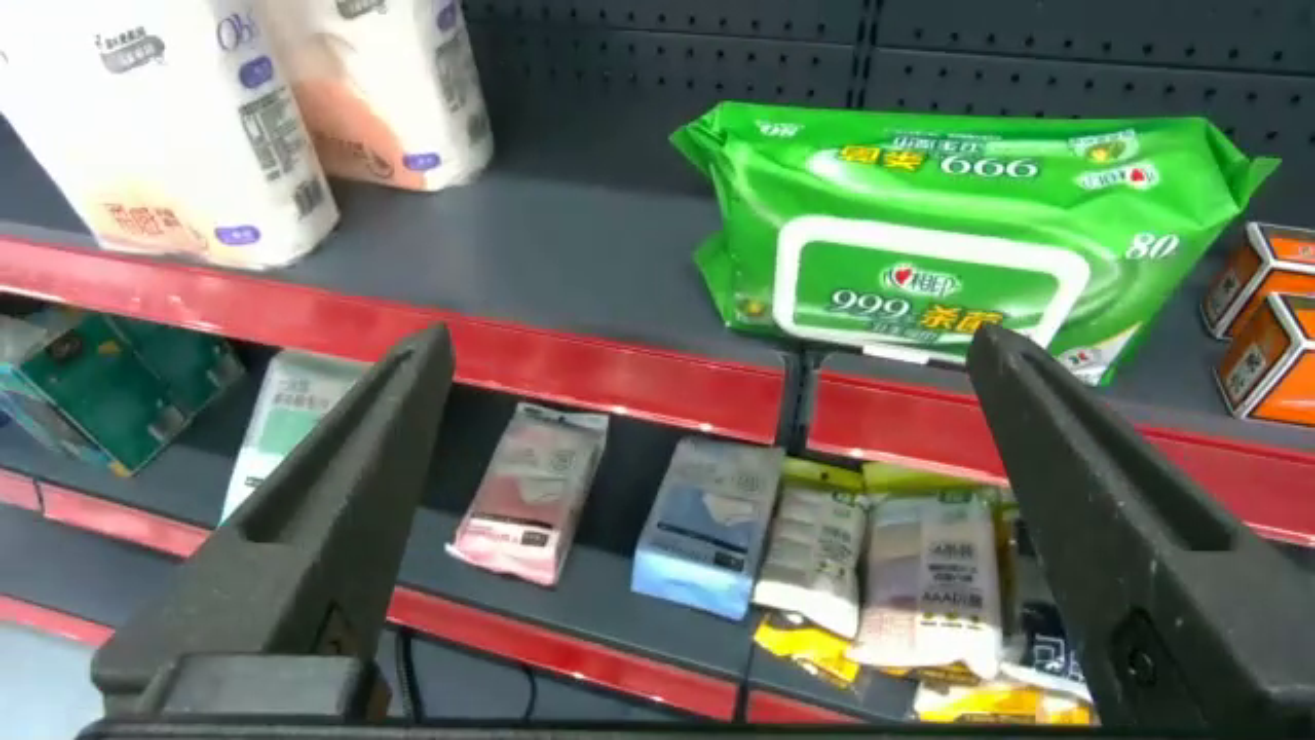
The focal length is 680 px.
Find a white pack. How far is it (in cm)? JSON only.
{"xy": [929, 625], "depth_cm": 57.5}
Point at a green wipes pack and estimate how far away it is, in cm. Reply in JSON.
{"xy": [919, 227], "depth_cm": 25.9}
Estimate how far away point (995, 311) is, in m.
0.274
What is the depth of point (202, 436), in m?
0.844
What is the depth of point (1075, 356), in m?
0.290
